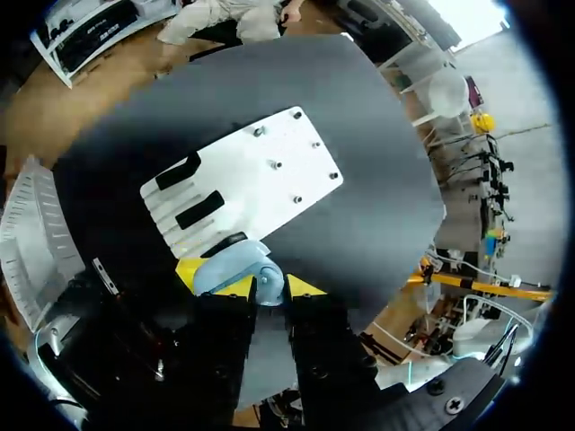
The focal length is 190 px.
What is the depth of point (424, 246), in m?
0.420
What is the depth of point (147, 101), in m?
0.233
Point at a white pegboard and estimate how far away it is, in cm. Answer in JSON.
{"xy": [270, 175], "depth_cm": 28.4}
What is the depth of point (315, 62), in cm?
33.4
